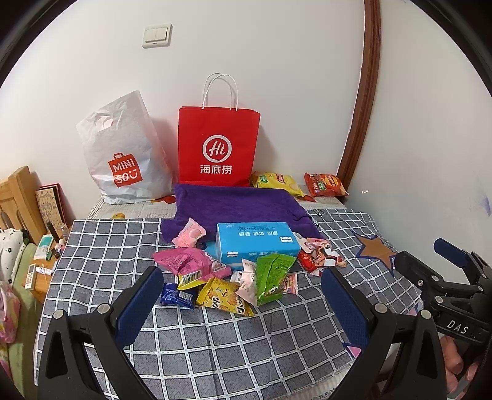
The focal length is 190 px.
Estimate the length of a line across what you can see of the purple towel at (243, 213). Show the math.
True span: about 34.0 cm
Endpoints: (175, 213), (308, 214)
Span in pixels = sqrt((308 - 175)^2 + (214 - 213)^2) = 133 px
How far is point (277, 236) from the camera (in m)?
0.367
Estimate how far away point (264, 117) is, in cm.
59.2
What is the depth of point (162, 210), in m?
0.498
